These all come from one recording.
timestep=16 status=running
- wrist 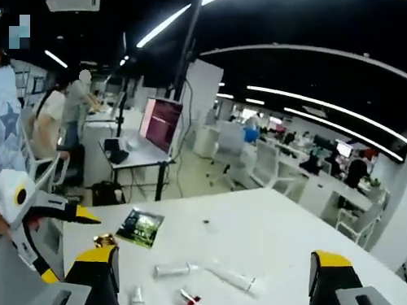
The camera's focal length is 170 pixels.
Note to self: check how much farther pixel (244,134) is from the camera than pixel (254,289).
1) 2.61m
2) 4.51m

1

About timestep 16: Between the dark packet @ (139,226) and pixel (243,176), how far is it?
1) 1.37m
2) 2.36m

2

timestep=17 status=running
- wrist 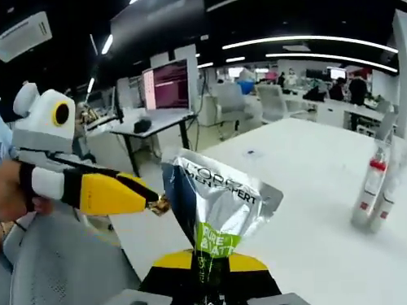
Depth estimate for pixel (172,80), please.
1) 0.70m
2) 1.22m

1

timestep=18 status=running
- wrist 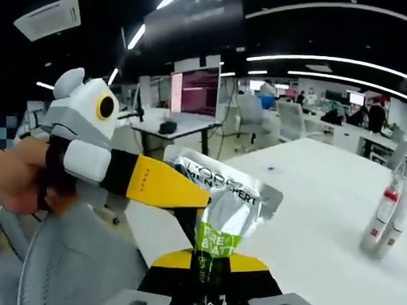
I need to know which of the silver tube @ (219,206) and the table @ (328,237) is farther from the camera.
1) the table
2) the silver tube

1

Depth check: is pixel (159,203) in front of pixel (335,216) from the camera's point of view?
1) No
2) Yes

2

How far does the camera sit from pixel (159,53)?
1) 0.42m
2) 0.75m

2

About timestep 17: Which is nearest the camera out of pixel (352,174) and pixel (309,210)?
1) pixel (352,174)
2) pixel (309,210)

2

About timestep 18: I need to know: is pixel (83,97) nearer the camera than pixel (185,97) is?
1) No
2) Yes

2

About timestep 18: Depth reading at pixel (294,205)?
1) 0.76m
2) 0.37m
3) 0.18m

2

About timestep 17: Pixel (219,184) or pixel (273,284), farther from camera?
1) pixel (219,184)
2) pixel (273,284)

1

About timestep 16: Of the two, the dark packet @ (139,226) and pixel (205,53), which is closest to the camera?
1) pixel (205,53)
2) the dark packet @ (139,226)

2

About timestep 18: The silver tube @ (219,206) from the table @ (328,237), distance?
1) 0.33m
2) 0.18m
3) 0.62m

1

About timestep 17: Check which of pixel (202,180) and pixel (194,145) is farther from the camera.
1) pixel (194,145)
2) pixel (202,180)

1

